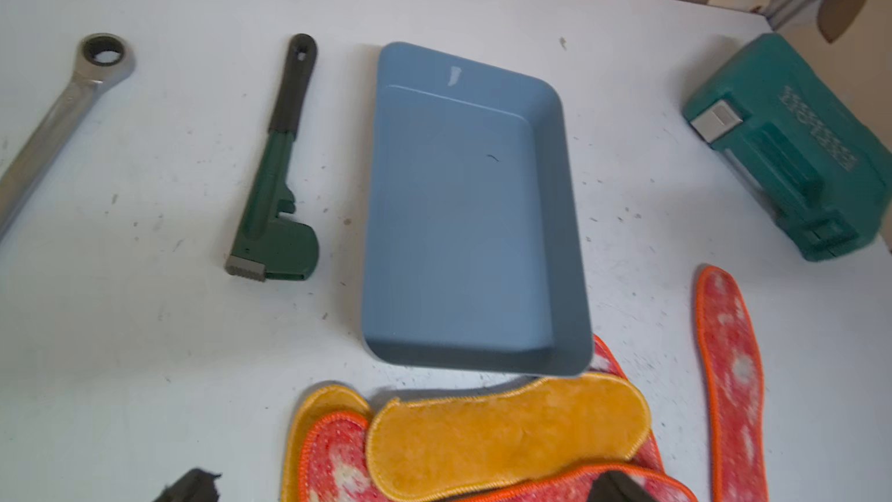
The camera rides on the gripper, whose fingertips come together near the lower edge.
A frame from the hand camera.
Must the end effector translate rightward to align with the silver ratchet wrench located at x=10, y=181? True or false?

False

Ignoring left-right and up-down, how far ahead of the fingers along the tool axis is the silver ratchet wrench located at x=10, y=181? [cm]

Around 20.0 centimeters

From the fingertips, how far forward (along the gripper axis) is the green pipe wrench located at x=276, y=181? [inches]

Around 9.4 inches

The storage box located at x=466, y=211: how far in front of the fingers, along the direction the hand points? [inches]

Around 11.1 inches

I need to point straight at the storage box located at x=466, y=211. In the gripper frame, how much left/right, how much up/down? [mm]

56 millimeters right, then 30 millimeters down

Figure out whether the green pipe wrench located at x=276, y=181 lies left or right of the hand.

Left

